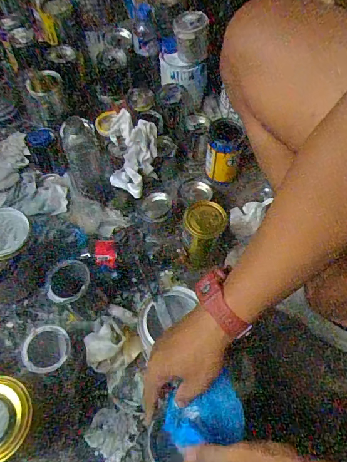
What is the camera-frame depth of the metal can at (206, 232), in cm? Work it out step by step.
Edges: (202, 200), (202, 259)
Actual span parallel to the image plane ≈ 10.8 cm
Span in the image = 259 − 200 = 59 px
Focal length ≈ 370 px
Distance from the camera = focal length × actual span ÷ span in the image = 370 × 10.8 ÷ 59 = 67.7 cm
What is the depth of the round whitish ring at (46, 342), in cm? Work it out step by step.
Edges: (21, 349), (70, 349)
Actual span parallel to the image plane ≈ 7.8 cm
Span in the image = 70 − 21 = 49 px
Distance from the camera = focal length × actual span ÷ span in the image = 370 × 7.8 ÷ 49 = 58.9 cm
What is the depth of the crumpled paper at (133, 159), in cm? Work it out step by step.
Edges: (130, 113), (130, 194)
Actual span parallel to the image plane ≈ 16.5 cm
Span in the image = 194 − 113 = 81 px
Distance from the camera = focal length × actual span ÷ span in the image = 370 × 16.5 ÷ 81 = 75.4 cm
